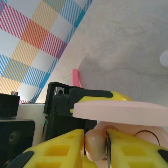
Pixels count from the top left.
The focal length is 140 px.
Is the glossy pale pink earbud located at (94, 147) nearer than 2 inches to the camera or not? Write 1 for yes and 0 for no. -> 0
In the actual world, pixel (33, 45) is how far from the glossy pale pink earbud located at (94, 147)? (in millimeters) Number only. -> 599
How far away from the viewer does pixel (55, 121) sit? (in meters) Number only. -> 0.132
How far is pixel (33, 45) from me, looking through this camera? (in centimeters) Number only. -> 60.3
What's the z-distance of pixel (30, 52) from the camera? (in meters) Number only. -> 0.608
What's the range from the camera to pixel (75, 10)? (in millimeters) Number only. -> 633
